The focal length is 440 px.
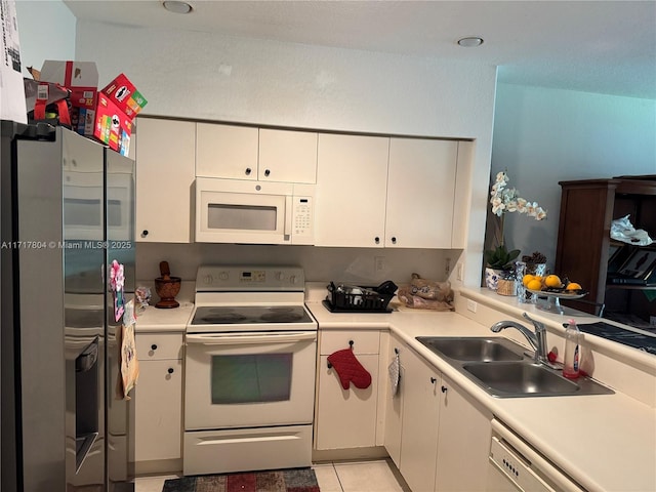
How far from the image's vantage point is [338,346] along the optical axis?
257 centimetres

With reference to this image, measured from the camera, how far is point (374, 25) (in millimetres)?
2305

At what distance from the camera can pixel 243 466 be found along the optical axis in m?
2.50

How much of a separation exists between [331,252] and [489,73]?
158 centimetres

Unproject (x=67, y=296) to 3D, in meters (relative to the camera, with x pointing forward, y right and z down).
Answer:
(1.01, -0.60, 0.12)

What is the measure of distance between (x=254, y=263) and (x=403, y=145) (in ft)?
4.18

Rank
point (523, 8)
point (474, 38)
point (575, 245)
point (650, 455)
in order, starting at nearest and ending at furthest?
point (650, 455)
point (523, 8)
point (474, 38)
point (575, 245)

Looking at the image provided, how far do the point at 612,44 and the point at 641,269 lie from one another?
167 cm

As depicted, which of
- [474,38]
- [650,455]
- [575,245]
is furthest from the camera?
[575,245]

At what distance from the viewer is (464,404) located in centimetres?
176

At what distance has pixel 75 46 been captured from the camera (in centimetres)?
241

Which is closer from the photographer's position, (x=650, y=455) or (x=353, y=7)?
(x=650, y=455)

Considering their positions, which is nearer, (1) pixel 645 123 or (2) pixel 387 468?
(2) pixel 387 468

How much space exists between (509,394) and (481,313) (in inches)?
43.4

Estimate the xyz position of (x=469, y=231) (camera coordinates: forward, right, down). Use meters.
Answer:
(2.95, 0.95, -0.10)

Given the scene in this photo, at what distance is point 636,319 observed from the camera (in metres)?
3.32

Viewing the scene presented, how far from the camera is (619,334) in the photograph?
189 centimetres

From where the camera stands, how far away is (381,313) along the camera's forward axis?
9.34ft

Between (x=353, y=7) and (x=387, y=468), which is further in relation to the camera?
(x=387, y=468)

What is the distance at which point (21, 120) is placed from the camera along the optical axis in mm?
1087

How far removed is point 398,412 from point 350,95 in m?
1.91

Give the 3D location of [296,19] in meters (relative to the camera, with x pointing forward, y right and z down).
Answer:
(2.29, -0.16, -1.18)

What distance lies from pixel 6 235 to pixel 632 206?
3926 mm
